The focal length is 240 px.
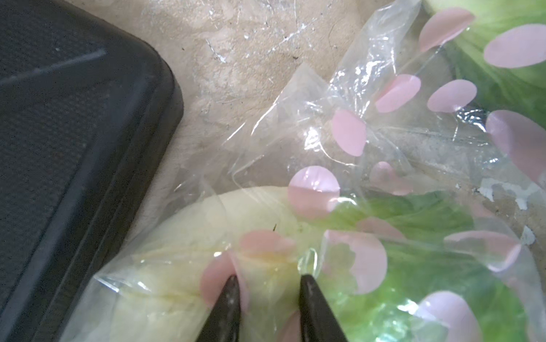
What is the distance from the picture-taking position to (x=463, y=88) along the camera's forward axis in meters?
0.141

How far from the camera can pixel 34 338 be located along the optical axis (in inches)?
3.64

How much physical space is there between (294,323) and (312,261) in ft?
0.067

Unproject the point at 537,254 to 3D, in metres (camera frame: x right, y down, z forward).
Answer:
(0.210, 0.061, 0.199)

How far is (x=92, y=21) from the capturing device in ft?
0.299

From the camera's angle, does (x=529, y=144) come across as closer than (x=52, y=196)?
No

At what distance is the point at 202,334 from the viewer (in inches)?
2.74

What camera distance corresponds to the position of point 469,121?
6.39 inches

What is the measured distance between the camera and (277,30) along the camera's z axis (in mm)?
168

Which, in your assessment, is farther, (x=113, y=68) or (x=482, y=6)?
(x=482, y=6)

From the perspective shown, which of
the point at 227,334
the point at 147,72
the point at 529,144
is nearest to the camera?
the point at 227,334

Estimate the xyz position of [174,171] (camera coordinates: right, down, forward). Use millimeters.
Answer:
(-62, 0, 154)

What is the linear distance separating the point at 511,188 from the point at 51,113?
0.959 feet

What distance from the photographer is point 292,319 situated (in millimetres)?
90

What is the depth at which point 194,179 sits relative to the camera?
15.5cm

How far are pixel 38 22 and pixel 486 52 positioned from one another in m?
0.199

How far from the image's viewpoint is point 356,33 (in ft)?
0.585

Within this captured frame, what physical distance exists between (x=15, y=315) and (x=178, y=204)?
0.078m

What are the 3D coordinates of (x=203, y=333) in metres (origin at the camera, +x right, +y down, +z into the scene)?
(-0.019, 0.041, 0.070)

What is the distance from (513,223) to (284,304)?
213 millimetres

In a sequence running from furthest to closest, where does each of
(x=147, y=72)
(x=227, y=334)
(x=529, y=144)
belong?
(x=529, y=144) → (x=147, y=72) → (x=227, y=334)

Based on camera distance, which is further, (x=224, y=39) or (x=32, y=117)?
(x=224, y=39)

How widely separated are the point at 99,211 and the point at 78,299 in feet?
0.132
